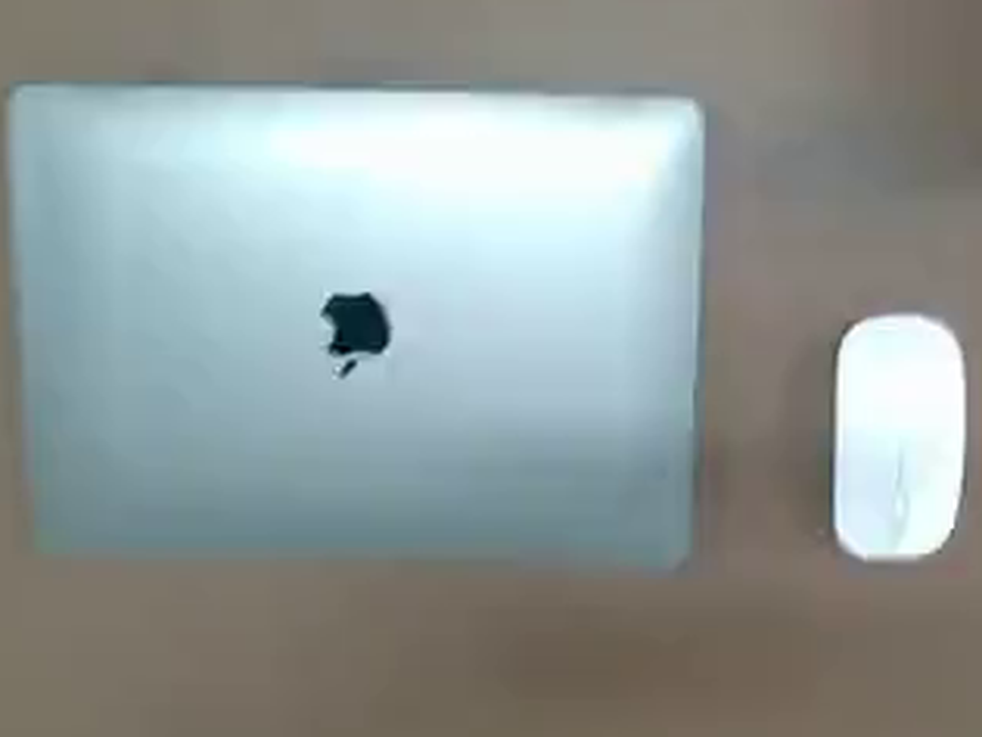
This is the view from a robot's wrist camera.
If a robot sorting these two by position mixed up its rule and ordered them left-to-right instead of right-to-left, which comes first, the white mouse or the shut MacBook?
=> The shut MacBook.
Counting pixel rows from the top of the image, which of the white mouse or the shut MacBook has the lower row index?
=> The shut MacBook.
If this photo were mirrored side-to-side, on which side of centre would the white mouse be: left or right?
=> Left.
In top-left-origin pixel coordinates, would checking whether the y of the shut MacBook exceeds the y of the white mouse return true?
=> No.
